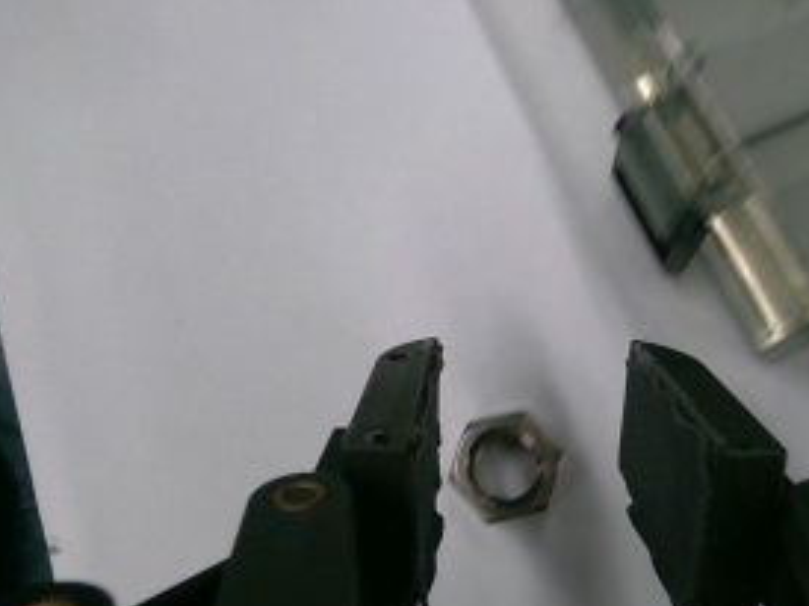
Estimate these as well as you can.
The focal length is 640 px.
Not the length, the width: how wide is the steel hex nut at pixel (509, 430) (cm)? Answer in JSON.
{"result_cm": 2.2}

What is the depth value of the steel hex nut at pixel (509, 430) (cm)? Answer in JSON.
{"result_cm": 13.0}

